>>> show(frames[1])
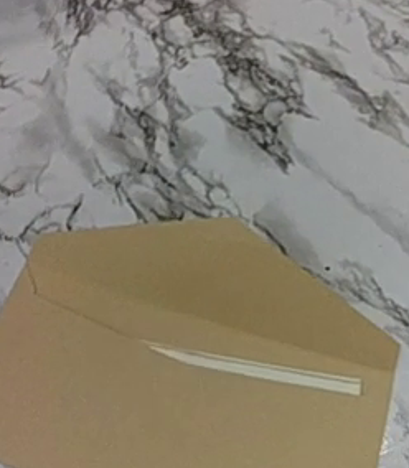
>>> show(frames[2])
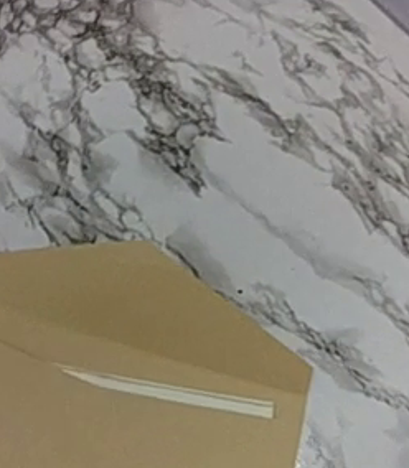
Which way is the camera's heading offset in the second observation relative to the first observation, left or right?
Right
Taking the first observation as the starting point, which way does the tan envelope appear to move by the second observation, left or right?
Left
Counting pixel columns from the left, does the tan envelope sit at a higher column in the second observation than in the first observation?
No
